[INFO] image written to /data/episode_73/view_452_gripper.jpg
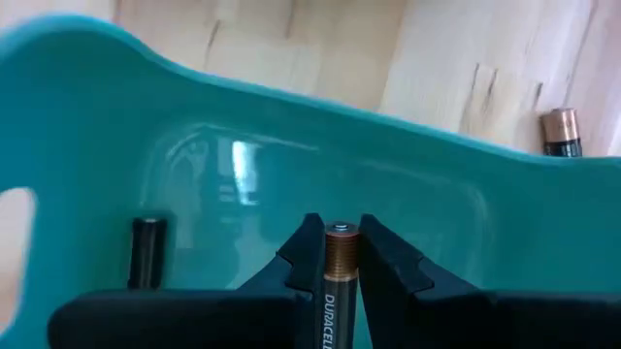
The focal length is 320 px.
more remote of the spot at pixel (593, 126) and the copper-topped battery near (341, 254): spot at pixel (593, 126)
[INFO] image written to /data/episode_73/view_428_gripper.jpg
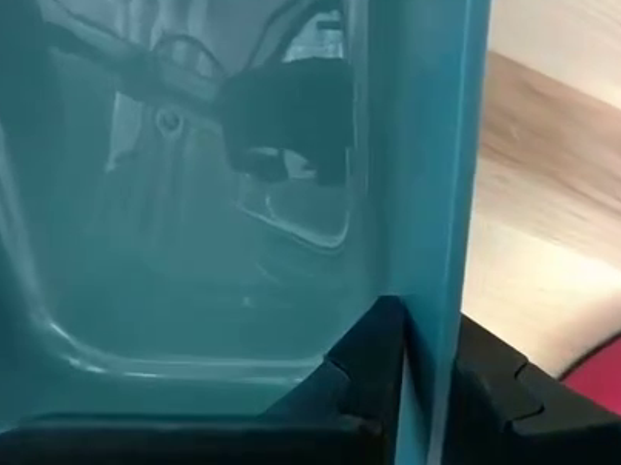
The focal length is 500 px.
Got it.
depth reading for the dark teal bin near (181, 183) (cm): 15.2
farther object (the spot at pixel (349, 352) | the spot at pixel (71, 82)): spot at pixel (71, 82)
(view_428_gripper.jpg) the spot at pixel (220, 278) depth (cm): 16.3
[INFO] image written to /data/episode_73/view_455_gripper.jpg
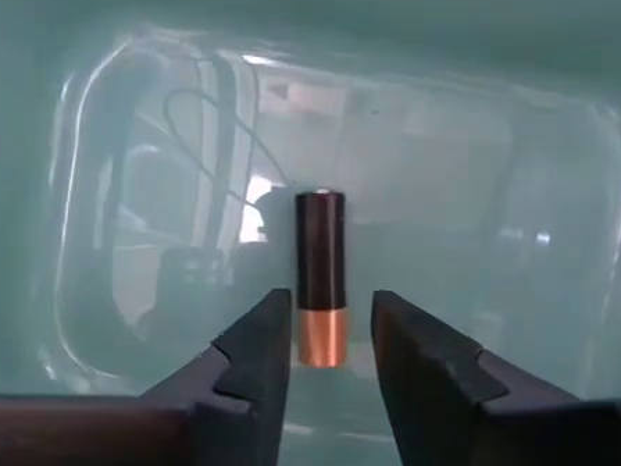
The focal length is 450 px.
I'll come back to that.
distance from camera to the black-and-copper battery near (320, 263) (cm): 11.9
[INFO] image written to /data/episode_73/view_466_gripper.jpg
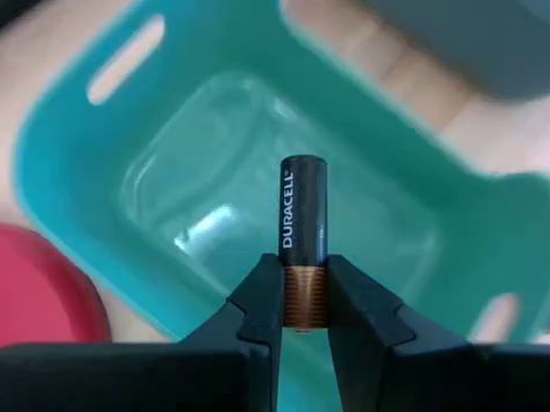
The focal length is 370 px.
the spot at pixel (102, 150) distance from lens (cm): 18.9
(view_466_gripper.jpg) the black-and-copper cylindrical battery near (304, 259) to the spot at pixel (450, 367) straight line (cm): 5.6
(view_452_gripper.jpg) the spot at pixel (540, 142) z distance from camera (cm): 16.8
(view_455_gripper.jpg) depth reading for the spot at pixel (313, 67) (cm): 13.3
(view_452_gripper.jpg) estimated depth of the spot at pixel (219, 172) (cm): 15.0
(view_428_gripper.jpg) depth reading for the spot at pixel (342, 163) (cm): 14.2
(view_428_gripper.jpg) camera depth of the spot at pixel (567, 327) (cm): 15.7
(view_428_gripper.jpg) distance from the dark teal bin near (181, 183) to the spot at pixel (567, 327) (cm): 13.1
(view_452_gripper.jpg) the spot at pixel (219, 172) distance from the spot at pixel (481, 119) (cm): 13.6
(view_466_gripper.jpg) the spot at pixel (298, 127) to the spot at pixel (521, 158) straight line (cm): 15.5
